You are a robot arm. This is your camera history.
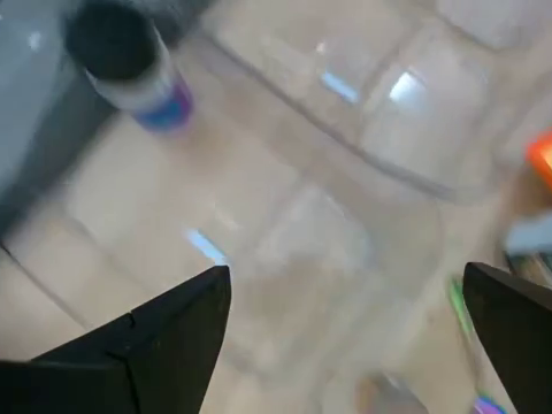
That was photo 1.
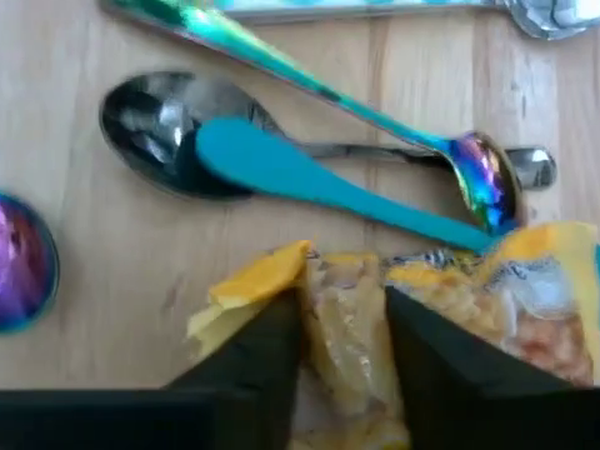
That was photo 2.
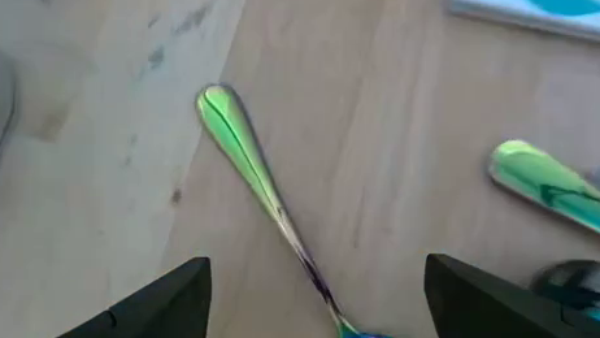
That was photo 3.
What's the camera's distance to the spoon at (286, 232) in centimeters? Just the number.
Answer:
13.6
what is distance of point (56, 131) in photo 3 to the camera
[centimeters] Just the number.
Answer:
14.0
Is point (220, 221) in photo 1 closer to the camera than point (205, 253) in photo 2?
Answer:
no
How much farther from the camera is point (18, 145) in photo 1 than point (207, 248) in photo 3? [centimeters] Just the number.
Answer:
18.3
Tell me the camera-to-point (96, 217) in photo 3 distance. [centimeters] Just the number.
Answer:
13.5
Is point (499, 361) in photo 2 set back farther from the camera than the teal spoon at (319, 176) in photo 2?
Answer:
no
